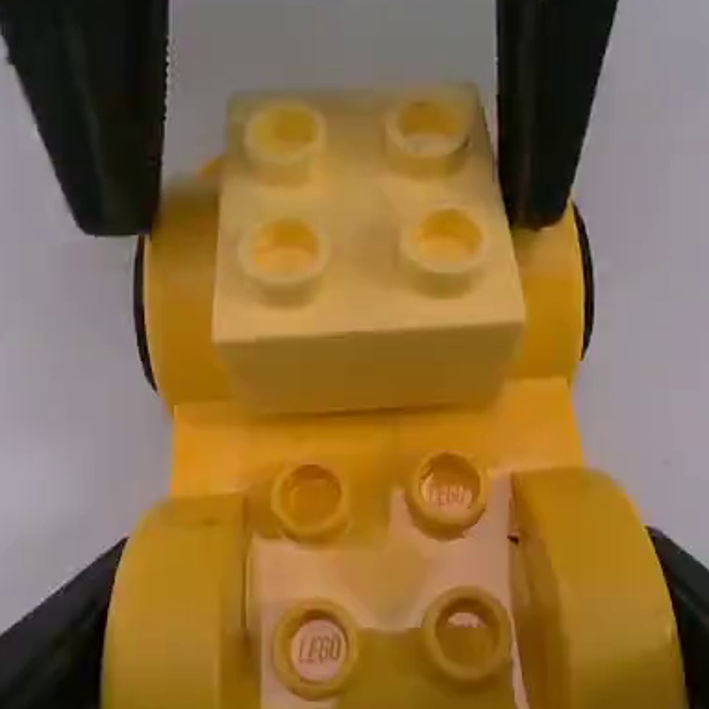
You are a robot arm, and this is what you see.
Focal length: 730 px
Q1. Is the chassis less than 10 mm from the gripper's fingertips? (Y/N)
A1. N

Q2. How far off is the four-stud brick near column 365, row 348 from whoever took this picture? No need to be exact.
A2. 76 mm

Q3. the move, not forward, that aims the claw at the four-stud brick? No need to be exact.
A3. left: 3 mm, then up: 35 mm

